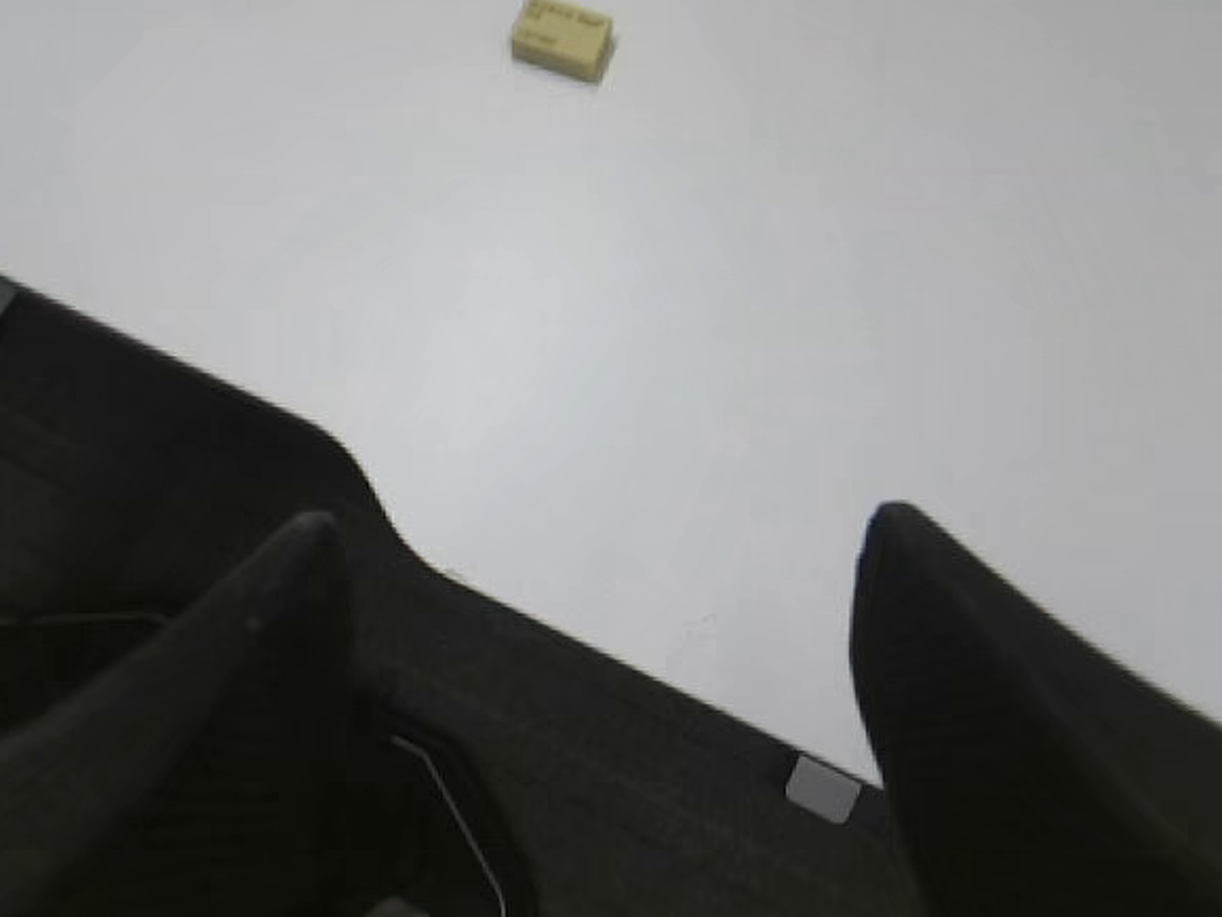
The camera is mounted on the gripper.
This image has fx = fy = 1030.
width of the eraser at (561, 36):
34 mm
